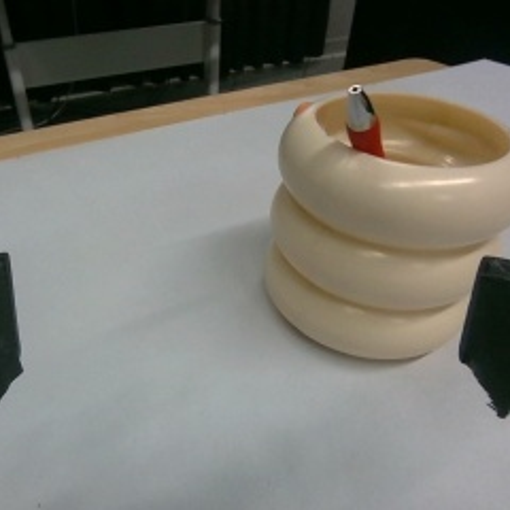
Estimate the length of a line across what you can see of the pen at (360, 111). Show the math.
True size ≈ 2.5 cm
Endpoints: (356, 85), (367, 152)
Apparent size = √((367 - 356)² + (152 - 85)²) = 68 px
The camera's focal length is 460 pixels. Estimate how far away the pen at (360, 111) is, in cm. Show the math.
Depth = focal length × true size / apparent size = 460 × 2.5 / 68 = 16.9 cm
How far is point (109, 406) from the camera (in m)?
0.20
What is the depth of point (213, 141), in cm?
40.6
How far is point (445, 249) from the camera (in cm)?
17.7
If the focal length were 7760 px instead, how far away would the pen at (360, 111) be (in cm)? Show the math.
Depth = focal length × true size / apparent size = 7760 × 2.5 / 68 = 285.3 cm
